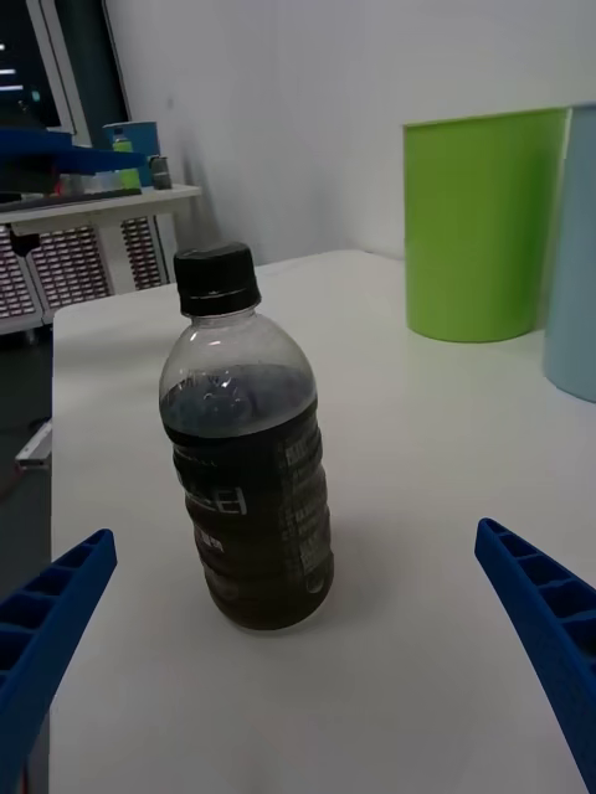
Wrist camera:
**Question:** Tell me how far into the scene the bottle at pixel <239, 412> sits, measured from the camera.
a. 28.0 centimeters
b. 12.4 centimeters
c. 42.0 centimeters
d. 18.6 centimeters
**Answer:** d.

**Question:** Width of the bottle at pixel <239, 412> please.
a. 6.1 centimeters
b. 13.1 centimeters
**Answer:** a.

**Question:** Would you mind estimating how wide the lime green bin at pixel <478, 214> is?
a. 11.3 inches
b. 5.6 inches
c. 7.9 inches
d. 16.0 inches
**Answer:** b.

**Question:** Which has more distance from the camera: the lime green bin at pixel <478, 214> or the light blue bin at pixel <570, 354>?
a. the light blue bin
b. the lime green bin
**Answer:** b.

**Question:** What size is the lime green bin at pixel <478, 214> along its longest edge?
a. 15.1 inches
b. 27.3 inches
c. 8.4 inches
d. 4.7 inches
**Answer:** c.

